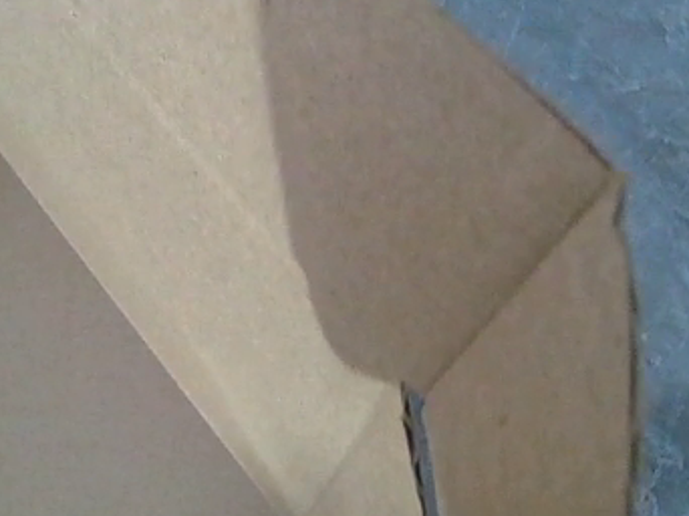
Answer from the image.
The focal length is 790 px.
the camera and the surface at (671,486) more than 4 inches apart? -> yes
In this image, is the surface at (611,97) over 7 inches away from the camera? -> yes
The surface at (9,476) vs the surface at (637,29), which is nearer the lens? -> the surface at (637,29)
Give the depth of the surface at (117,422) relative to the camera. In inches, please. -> 10.5 inches
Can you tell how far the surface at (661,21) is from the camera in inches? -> 9.1 inches
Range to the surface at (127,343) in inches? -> 10.6 inches
